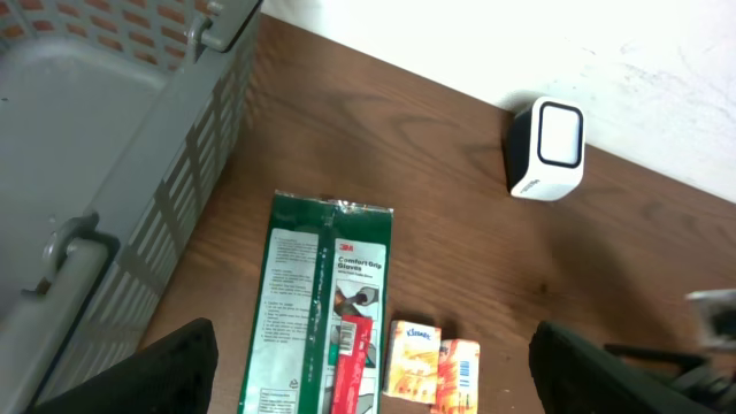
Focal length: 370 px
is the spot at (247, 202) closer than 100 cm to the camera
yes
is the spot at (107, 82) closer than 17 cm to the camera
no
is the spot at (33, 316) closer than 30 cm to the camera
yes
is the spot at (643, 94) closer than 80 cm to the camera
yes
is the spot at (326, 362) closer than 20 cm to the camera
no
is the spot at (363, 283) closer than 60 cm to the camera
yes
